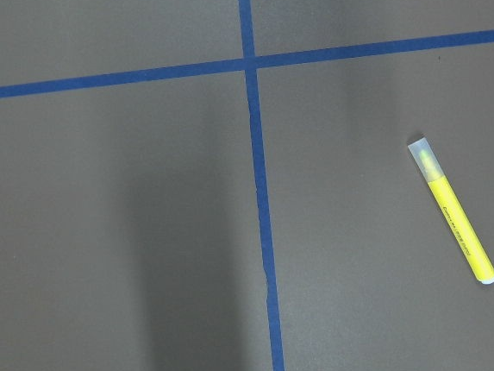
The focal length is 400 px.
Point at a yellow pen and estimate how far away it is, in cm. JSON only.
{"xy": [422, 153], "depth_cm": 33.6}
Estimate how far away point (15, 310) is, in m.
0.368
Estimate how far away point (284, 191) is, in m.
0.350
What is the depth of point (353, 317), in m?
0.352
